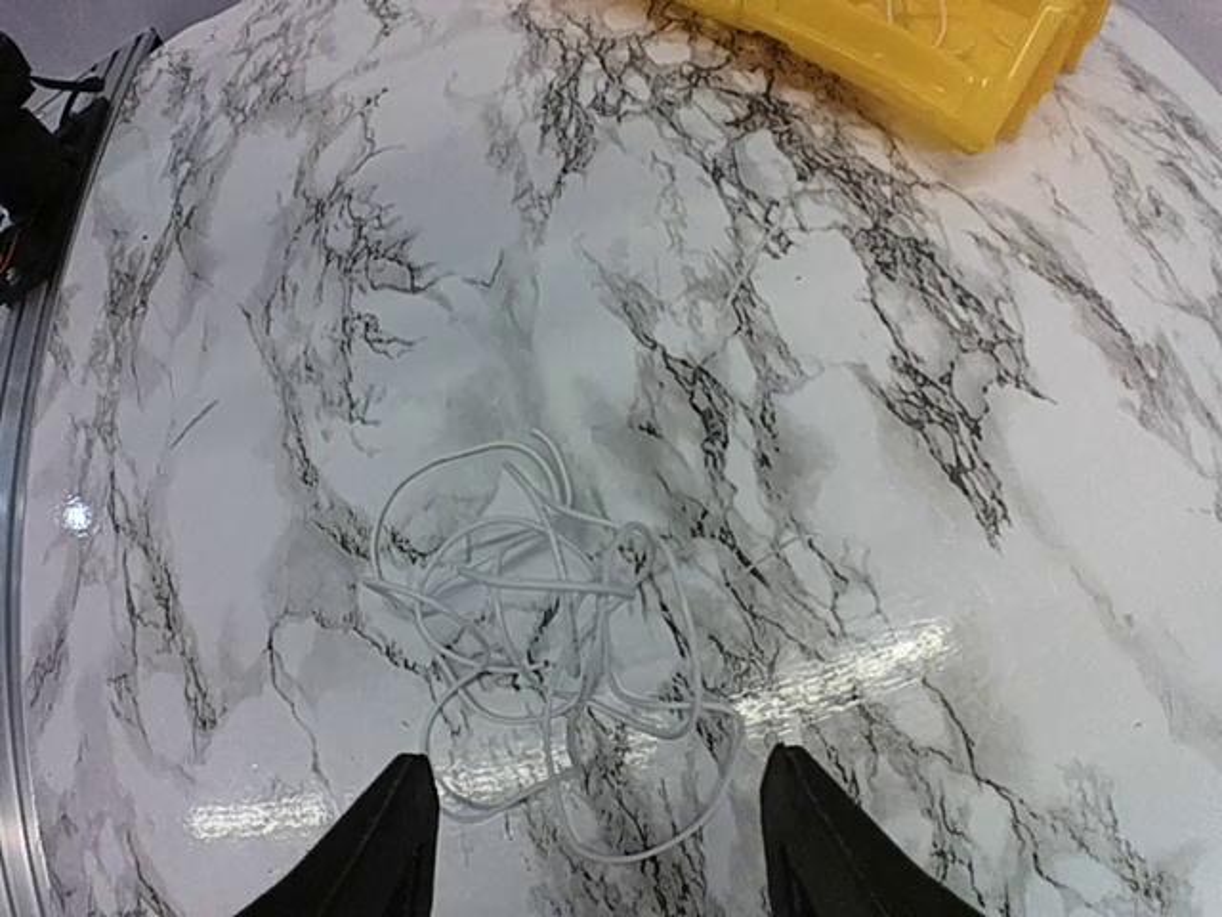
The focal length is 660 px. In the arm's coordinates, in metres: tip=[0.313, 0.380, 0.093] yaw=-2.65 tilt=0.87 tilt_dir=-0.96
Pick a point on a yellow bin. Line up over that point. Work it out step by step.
Yellow bin: at (965, 67)
Where the gripper would land: (642, 757)
Error right in the image ≈ 0.137 m
Error up in the image ≈ 0.215 m
Image right, in the arm's axes = (cos(yaw), sin(yaw)) = (cos(-2.65), sin(-2.65)) = (-0.882, -0.472)
Image up, in the arm's axes = (-sin(yaw), cos(yaw)) = (0.472, -0.882)
Move = error right × image right + error up × image up = 0.137 × (-0.882, -0.472) + 0.215 × (0.472, -0.882) = (-0.019, -0.254) m
New position = tip + move = (0.313, 0.380) + (-0.019, -0.254) = (0.294, 0.126) m
Distance to move = √((-0.019)² + (-0.254)²) = 0.255 m
Lined up to begin with (within 0.02 m)? 0.255 ≥ 0.02, so no
